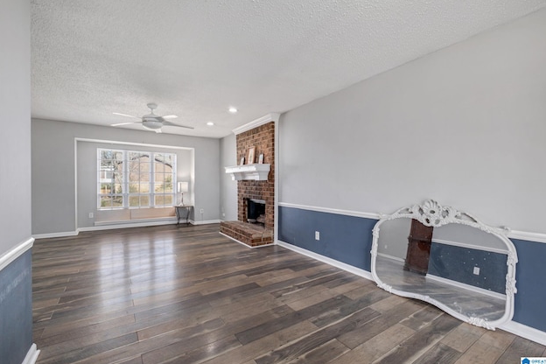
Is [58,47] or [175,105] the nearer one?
[58,47]

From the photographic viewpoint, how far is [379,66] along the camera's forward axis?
2.77 m

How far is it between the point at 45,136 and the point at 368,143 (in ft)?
21.3

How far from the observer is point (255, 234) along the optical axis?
451 centimetres

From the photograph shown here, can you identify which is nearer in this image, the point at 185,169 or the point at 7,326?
the point at 7,326

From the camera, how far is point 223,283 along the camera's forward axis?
2901 millimetres

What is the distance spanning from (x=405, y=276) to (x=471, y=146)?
4.93 feet

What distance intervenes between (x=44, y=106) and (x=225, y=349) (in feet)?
16.8

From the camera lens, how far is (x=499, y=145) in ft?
6.83

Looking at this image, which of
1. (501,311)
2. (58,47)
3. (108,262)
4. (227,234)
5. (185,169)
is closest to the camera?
(501,311)

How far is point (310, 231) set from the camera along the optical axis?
13.2 feet

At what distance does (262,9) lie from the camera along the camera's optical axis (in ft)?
6.07

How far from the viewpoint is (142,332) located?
1.94 metres

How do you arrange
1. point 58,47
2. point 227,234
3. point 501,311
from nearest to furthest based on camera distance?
point 501,311 < point 58,47 < point 227,234

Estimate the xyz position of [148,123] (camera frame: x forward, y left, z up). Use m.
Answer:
(3.88, 2.01, 0.94)

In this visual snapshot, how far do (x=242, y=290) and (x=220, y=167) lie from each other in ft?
16.7

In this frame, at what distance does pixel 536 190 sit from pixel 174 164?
7401mm

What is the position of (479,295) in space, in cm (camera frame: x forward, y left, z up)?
(217, -188, -103)

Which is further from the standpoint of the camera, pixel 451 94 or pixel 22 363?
pixel 451 94

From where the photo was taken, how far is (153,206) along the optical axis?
6.94 metres

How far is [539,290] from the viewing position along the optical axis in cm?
186

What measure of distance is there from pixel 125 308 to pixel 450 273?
3208 millimetres

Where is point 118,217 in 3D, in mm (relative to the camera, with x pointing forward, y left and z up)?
(6413, 4125, -951)
